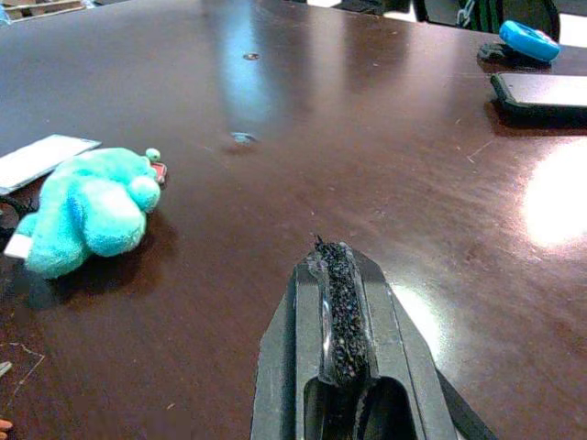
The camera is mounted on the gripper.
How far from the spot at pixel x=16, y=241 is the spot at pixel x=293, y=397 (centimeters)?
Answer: approx. 21.6 cm
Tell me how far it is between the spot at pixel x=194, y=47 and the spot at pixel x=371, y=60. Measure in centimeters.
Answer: approx. 26.3 cm
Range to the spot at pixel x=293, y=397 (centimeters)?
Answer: approx. 6.2 cm
